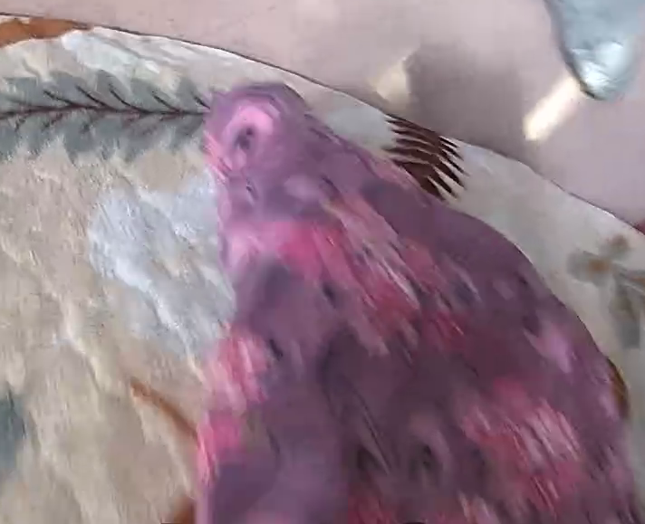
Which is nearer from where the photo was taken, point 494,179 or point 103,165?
point 103,165

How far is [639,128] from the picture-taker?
431 mm

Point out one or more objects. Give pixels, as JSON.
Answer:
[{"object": "purple-and-pink patterned garment", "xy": [392, 435]}]

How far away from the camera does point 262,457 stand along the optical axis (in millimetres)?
126

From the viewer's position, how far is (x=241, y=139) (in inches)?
7.32

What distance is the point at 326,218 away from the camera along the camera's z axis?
168 millimetres

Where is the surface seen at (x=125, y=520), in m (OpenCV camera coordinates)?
(-0.057, 0.072, 0.140)

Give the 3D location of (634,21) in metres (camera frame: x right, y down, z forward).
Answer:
(0.208, -0.178, 0.315)

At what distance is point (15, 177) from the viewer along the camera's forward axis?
0.186m

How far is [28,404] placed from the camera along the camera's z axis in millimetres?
145

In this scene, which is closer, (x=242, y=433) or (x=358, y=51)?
(x=242, y=433)

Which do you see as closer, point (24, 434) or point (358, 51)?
point (24, 434)

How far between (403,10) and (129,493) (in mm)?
320

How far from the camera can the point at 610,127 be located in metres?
0.425

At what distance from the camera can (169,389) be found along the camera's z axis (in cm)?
16.9

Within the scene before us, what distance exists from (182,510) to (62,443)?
42 millimetres

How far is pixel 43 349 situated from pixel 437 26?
31.2cm

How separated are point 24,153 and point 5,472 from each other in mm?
125
